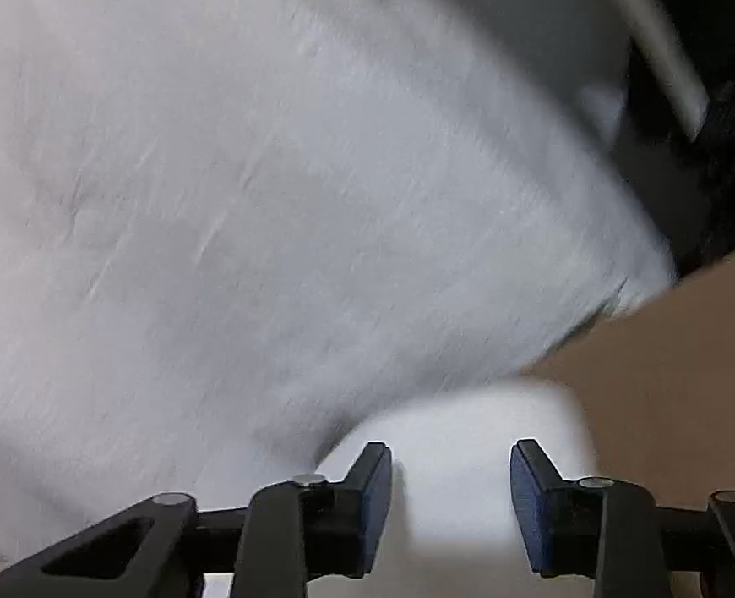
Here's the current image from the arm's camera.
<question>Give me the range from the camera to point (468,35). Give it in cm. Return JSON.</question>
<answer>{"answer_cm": 45.0}</answer>
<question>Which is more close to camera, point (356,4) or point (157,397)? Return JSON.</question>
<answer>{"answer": "point (356,4)"}</answer>
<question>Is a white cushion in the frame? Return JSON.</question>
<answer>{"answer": true}</answer>
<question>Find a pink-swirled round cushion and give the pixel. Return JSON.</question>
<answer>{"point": null}</answer>
